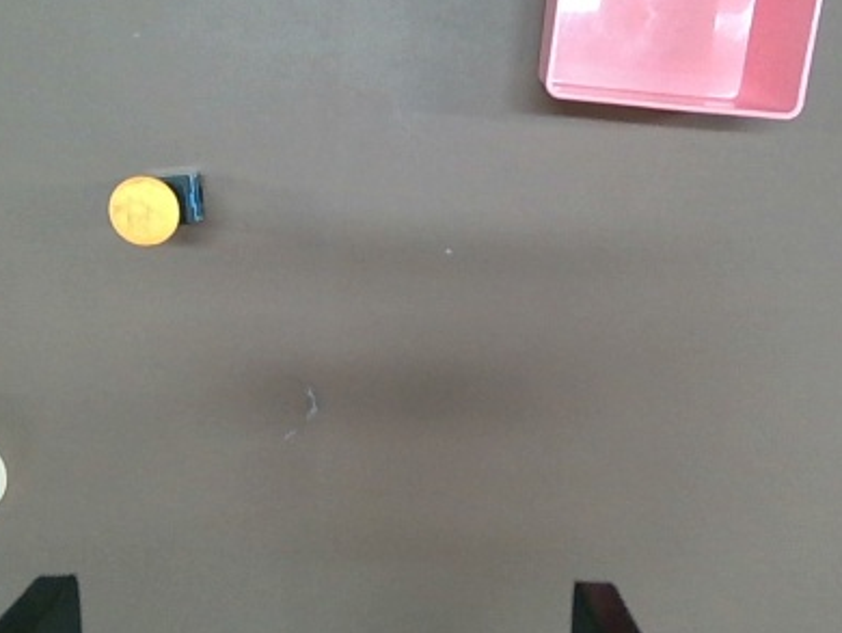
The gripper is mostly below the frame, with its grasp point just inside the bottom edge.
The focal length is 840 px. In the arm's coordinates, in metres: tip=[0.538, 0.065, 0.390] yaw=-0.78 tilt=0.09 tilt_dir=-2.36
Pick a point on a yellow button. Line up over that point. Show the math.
Yellow button: pixel (143, 206)
Where the gripper would land: (367, 265)
Gap right in the picture ≈ -0.122 m
Gap up in the picture ≈ 0.048 m
Picture right, in the arm's axes = (cos(yaw), sin(yaw)) = (cos(-0.78), sin(-0.78)) = (0.711, -0.703)
Picture up, in the arm's axes = (-sin(yaw), cos(yaw)) = (0.703, 0.711)
Move = gap right · picture right + gap up · picture up = -0.122 · (0.711, -0.703) + 0.048 · (0.703, 0.711) = (-0.053, 0.120) m
Target = tip + move = (0.538, 0.065) + (-0.053, 0.120) = (0.485, 0.185) m
Distance to move = √((-0.053)² + 0.120²) = 0.131 m
Lined up to begin with (within 0.02 m)? 0.131 ≥ 0.02, so no
